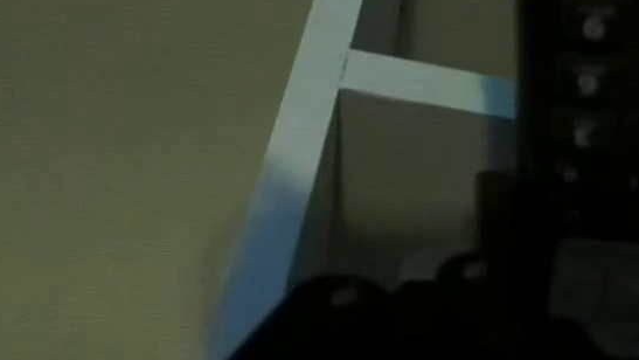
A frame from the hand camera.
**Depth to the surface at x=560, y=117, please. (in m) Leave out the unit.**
0.124

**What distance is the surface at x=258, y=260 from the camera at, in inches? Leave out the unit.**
7.9

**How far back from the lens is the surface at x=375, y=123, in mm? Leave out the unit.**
230

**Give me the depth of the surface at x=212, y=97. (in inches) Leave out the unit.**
24.3

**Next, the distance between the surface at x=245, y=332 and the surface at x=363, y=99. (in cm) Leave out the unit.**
6.6

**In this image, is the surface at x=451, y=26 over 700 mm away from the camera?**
No.

